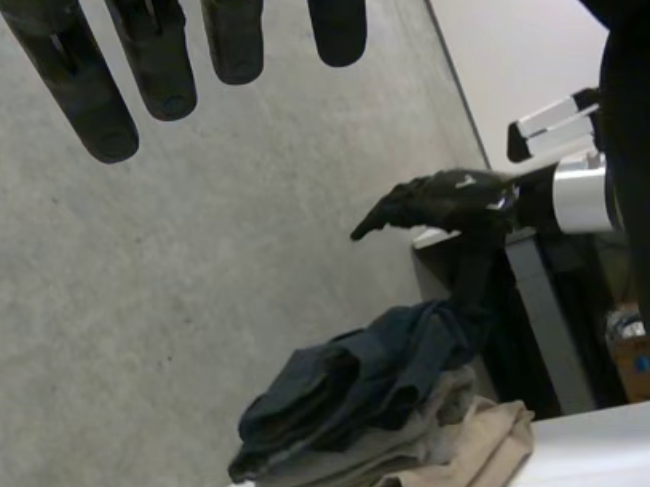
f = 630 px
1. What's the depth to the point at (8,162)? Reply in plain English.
From the look of it, the point at (8,162) is 31.9 in from the camera.
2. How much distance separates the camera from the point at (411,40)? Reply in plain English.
The point at (411,40) sits 94.0 in from the camera.
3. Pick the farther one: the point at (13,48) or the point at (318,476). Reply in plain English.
Of the pair the point at (13,48) and the point at (318,476), the one farther out is the point at (13,48).
